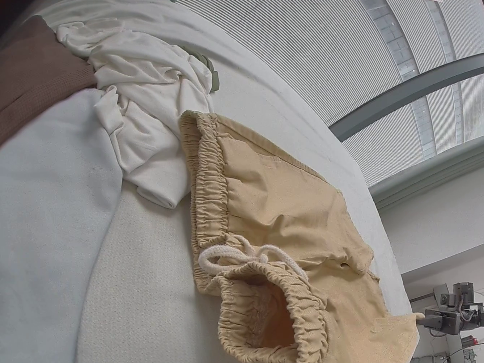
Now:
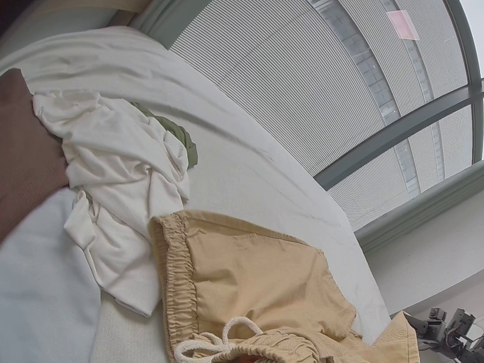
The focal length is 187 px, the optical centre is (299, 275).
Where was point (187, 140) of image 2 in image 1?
[210, 66]
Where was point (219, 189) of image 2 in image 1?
[240, 114]
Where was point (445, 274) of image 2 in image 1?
[457, 239]
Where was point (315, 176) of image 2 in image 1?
[328, 127]
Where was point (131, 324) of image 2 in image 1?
[153, 215]
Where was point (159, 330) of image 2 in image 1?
[183, 224]
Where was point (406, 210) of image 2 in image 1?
[423, 169]
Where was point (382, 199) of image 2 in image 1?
[398, 155]
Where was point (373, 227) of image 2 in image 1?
[387, 185]
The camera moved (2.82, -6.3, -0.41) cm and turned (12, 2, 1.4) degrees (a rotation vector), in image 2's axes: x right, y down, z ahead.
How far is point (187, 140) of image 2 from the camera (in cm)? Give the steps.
Match in image 1: (210, 66)
Lens distortion: too large to triangulate
Depth ≈ 24.0 cm
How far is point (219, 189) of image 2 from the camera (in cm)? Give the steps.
Match in image 1: (240, 114)
Lens distortion: too large to triangulate
Depth ≈ 31.1 cm
